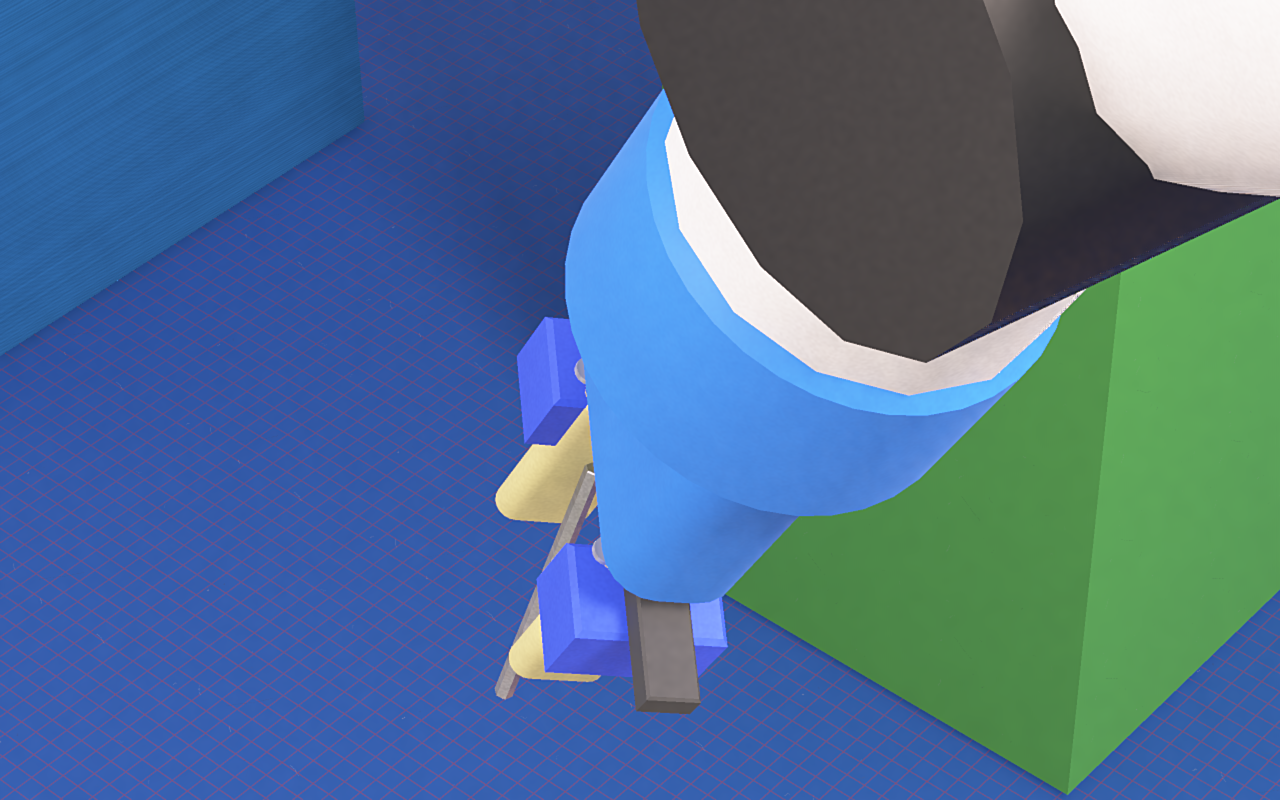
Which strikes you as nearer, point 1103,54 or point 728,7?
point 1103,54

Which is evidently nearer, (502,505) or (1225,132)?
(1225,132)

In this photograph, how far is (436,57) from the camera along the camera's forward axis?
2.438 metres

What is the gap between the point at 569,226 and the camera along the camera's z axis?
2.283 m

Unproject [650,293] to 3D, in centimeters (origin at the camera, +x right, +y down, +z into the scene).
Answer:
(0.2, -1.6, 48.9)

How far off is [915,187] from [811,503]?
0.106 metres

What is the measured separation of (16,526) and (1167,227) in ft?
5.605

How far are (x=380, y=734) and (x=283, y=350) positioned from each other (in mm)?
356

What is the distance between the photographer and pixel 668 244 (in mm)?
482

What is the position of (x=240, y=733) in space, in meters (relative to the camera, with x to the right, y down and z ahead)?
(-0.230, 0.192, 1.927)

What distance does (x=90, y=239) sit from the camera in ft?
7.218

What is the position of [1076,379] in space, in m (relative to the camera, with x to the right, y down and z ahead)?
(0.221, -0.010, 1.694)

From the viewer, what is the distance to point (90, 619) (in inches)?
78.71

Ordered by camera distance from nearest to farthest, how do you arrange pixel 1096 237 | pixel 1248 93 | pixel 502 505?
pixel 1248 93 → pixel 1096 237 → pixel 502 505

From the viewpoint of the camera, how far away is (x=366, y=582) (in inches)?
79.54

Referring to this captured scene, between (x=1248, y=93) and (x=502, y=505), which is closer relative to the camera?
(x=1248, y=93)

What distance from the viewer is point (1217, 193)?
0.418 meters

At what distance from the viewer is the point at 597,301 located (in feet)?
1.652

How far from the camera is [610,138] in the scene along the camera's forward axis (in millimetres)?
2359

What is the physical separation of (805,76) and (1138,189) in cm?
4.6

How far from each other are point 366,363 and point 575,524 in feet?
5.197

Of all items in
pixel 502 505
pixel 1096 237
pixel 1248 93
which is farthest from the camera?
pixel 502 505

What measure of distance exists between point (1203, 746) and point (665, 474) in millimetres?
1426
